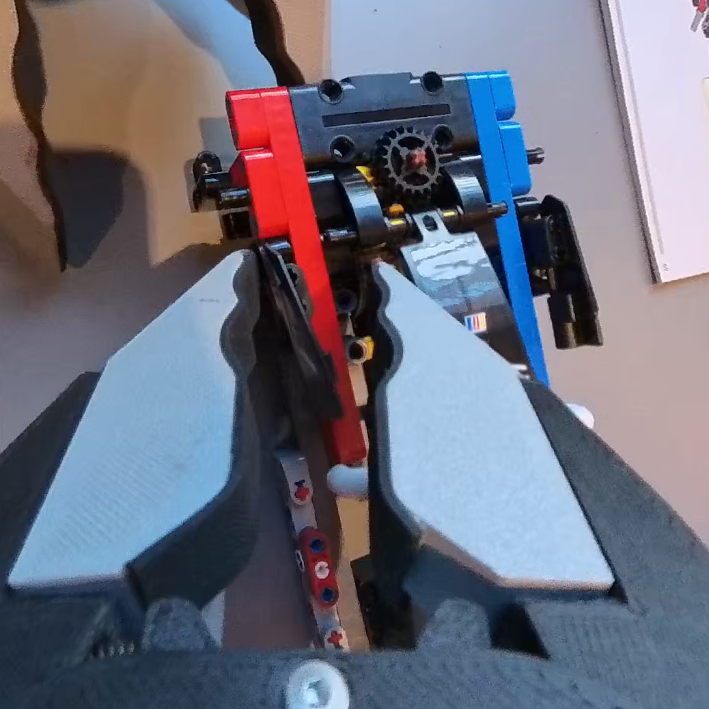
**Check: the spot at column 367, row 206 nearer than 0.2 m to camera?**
yep

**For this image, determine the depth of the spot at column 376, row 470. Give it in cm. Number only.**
8.0

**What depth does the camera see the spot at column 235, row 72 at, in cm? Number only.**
18.3

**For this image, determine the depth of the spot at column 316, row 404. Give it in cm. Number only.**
13.9

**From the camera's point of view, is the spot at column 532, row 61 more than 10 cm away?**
yep

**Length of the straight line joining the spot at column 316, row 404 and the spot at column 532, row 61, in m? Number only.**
0.184

